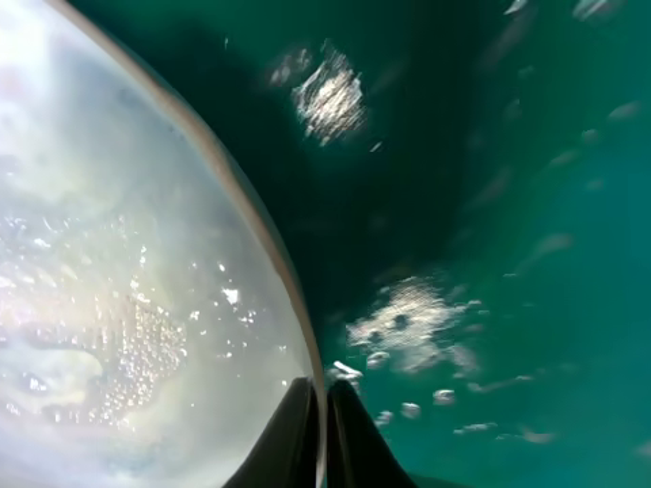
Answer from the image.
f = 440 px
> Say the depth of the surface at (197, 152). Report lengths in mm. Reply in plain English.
The camera is separated from the surface at (197, 152) by 90 millimeters.
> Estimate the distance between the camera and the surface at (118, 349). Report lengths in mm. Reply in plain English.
Looking through the camera, the surface at (118, 349) is about 117 millimeters away.
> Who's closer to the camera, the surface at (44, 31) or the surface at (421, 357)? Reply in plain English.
Comparing how far the surface at (44, 31) and the surface at (421, 357) are from the camera, the nearer is the surface at (44, 31).
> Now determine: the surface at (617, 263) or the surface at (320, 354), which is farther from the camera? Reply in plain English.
From the camera's viewpoint, the farther of the surface at (617, 263) and the surface at (320, 354) is the surface at (320, 354).
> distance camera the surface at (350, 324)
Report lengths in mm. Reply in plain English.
The distance between the lens and the surface at (350, 324) is 105 millimeters.
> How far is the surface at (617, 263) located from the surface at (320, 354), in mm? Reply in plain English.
Straight-line distance, the surface at (617, 263) to the surface at (320, 354): 68 millimeters.
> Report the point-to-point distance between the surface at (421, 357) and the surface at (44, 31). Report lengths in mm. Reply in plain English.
Going straight from the surface at (421, 357) to the surface at (44, 31) covers 106 millimeters.
